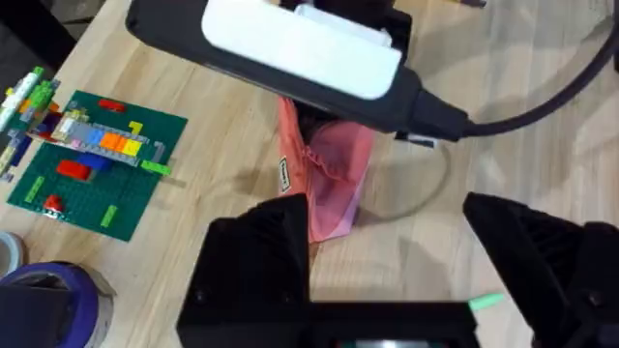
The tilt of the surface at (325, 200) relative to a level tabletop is 45°.
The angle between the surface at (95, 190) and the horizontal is 3°.
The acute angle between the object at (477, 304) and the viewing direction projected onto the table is 77°.
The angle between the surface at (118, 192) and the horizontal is 3°.
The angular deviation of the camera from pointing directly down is 22°.
